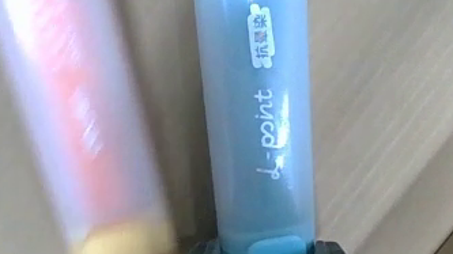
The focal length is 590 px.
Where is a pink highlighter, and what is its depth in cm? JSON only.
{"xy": [68, 109], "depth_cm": 12.0}
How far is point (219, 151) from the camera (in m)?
0.128
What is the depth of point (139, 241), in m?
0.135
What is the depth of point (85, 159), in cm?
12.4
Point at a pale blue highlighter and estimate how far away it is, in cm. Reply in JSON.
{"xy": [253, 95], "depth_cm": 12.1}
